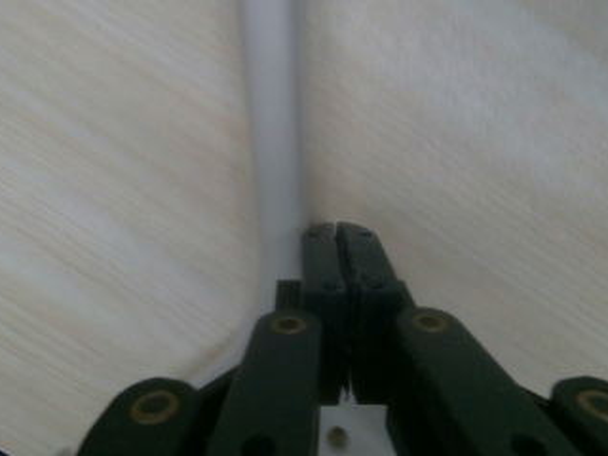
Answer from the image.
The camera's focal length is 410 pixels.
Point <607, 219> vs the spoon handle seen at <274, 143>: how much deeper into the scene is the first? Round it. Don't use digits.
=> two centimetres
Point <246, 234>: more than 23 centimetres from the lens or not?
=> no
Would point <35, 92> be more than 30 centimetres from the camera in this shot?
=> no
Range to point <200, 145>? Round it. Don't use digits.
=> thirteen centimetres
Work out how far point <531, 379> is from the camera's viewpoint. Round it. Don't use digits.
=> thirteen centimetres
Find the depth of point <59, 280>. Round it. Don't use digits.
=> fourteen centimetres
